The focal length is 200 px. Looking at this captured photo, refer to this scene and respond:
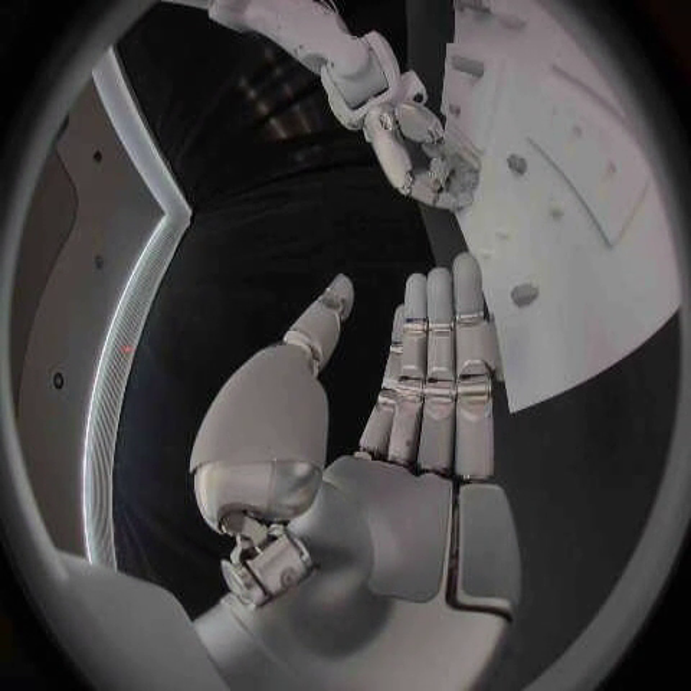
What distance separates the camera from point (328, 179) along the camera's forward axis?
47.06 inches

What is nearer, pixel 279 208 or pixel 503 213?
pixel 503 213

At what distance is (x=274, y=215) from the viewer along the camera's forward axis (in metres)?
1.067

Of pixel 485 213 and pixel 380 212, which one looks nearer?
pixel 485 213

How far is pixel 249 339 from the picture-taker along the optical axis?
753mm

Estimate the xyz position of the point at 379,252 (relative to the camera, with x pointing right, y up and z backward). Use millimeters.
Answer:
(149, 360, -898)

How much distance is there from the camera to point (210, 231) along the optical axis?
1.082m

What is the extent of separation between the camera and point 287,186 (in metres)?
1.199

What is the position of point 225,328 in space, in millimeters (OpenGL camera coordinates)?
(-557, 60, -780)

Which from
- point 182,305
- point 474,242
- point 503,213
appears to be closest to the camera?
point 503,213

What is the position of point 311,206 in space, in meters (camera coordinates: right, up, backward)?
(-0.226, 0.682, -1.071)

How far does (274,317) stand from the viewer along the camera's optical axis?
31.01 inches

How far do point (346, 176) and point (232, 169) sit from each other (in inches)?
33.67

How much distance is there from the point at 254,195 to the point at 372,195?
87.4 cm

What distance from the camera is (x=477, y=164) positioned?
6.54 inches

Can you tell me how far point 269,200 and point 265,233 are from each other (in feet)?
1.045

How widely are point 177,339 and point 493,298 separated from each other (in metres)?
1.210

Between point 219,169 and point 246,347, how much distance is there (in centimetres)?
121.0

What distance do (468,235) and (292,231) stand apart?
97.3cm

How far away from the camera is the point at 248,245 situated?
3.203 ft

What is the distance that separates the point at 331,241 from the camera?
0.941m

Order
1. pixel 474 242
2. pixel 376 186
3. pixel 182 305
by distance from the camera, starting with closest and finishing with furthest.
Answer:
1. pixel 474 242
2. pixel 182 305
3. pixel 376 186
